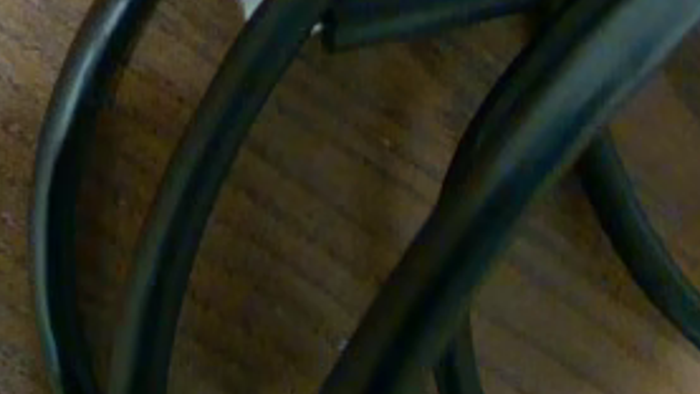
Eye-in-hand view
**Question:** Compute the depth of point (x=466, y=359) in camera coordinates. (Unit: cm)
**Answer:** about 9.3 cm

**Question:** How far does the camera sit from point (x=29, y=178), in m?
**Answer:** about 0.077 m

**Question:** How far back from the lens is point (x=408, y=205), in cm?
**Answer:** about 9.2 cm

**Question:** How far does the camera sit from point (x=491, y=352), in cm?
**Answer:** about 10.1 cm

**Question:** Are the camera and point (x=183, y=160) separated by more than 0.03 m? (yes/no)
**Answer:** yes

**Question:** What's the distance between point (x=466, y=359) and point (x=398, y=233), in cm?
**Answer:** about 1.6 cm

